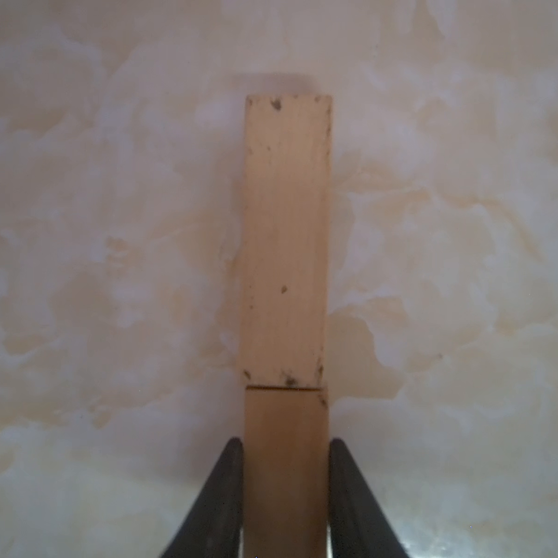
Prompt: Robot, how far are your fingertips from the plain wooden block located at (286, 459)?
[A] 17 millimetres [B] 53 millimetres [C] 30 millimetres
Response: A

